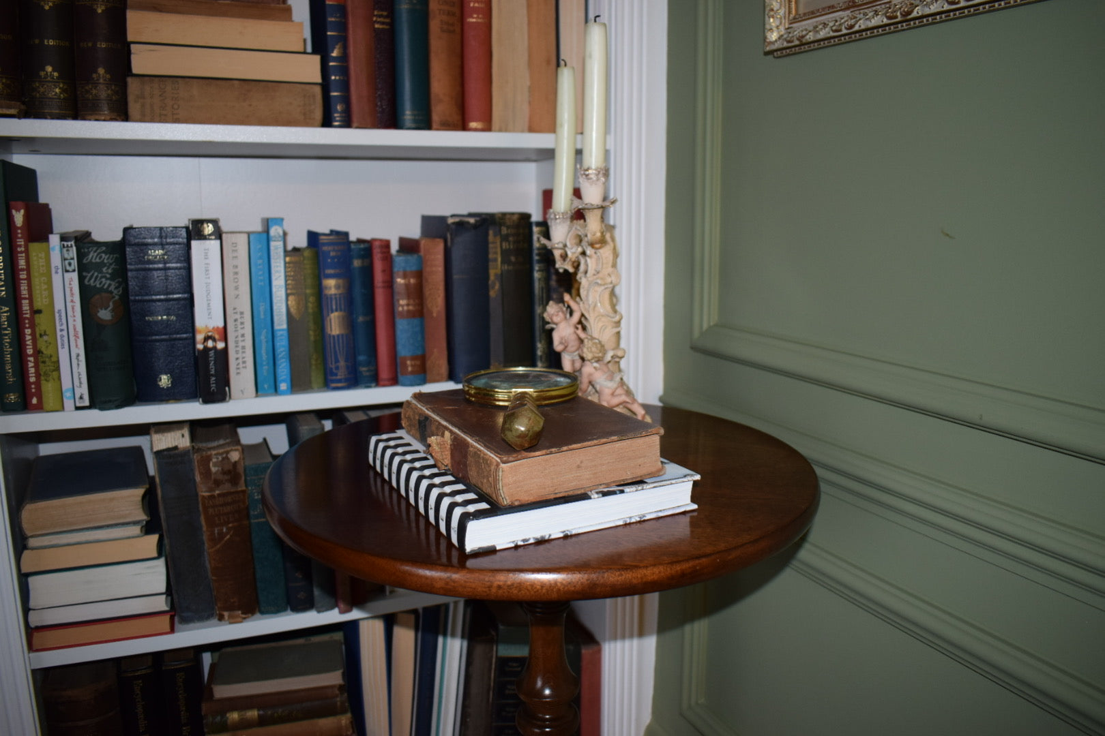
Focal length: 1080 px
Compare the red book at pixel (23, 235) with the cream taper candle at pixel (565, 139) and say which is bigger. Answer in a sentence.
For the red book at pixel (23, 235) versus the cream taper candle at pixel (565, 139), the larger object is the red book.
the black and white striped book at pixel (520, 520) or the red book at pixel (23, 235) nearer to camera
Answer in a sentence.
Looking at the black and white striped book at pixel (520, 520) and the red book at pixel (23, 235), what sits nearer the lens is the black and white striped book.
Checking: how far is the cream taper candle at pixel (565, 139) from my camera right now? Answer in a sentence.
The image puts the cream taper candle at pixel (565, 139) at a depth of 100.0 cm.
